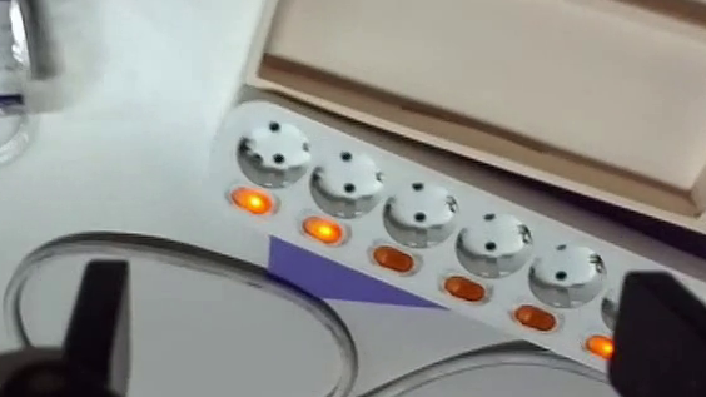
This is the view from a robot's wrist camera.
Along the viewing direction, how far away is the surface at (304,314)? No need to be exact.

roughly 57 centimeters

At what distance from the camera does the surface at (481,140) appear? No need to be exact.

roughly 50 centimeters

What's the distance to the surface at (92,386) from the camera position? No need to be exact.

roughly 11 centimeters

What's the z-distance of the surface at (611,276) from the camera? No need to be exact.

roughly 51 centimeters

Depth to the surface at (581,252), please. No need to be exact.

roughly 52 centimeters

What is the depth value of the surface at (409,251)? No need to be exact.

roughly 51 centimeters

